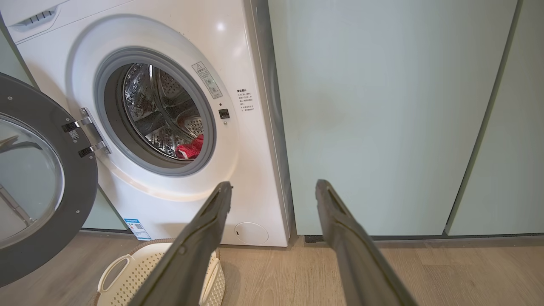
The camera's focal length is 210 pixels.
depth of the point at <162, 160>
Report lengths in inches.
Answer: 25.1
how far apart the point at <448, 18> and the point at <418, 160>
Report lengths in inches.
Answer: 11.0
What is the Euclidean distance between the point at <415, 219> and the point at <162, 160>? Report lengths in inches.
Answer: 29.5
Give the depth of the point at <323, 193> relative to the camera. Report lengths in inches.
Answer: 3.6
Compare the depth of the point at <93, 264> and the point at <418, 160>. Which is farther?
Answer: point at <93, 264>
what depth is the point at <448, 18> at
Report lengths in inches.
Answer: 13.2
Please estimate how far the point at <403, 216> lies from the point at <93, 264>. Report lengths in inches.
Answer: 43.8
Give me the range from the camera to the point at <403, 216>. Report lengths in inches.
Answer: 21.7
